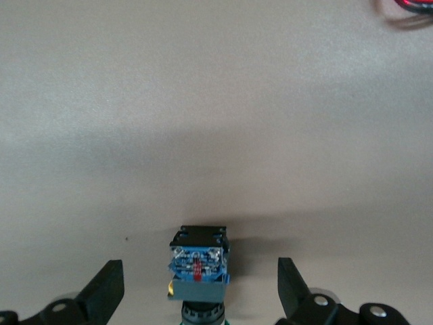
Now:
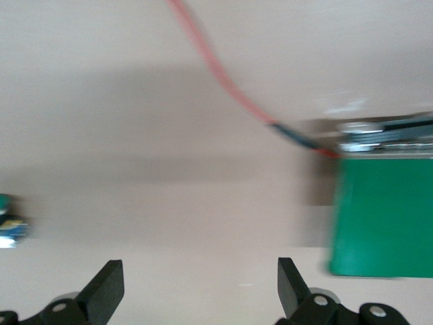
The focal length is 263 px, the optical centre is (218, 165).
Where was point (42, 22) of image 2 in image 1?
[271, 121]
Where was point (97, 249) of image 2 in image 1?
out of view
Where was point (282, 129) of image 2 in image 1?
out of view
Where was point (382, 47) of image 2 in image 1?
out of view
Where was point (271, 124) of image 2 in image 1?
out of view
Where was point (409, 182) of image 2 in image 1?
out of view
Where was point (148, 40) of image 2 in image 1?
out of view
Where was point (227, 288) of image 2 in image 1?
out of view
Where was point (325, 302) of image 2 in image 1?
on the gripper
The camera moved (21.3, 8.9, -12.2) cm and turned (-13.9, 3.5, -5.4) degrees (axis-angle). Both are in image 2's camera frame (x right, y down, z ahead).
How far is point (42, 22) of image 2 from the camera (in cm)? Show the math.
In image 1: (271, 121)
Lens distortion: small
Without the rotation = (271, 121) rotated by (13.9, -3.5, 5.4) degrees = (265, 57)
Disparity in x = 265 - 42 = 223 px
Pixels from centre = 265 - 218 = 47 px
Depth = (focal length × move right - pixels from centre × move ahead) / disparity = (263 × 21.3 - 47 × (-12.2)) / 223 = (5601.9 - (-573.4)) / 223 = 6175.3 / 223 = 27.7 cm
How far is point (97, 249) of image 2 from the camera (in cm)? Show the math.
In image 1: out of view, so can't triangulate
Estimated depth ≈ 41.5 cm
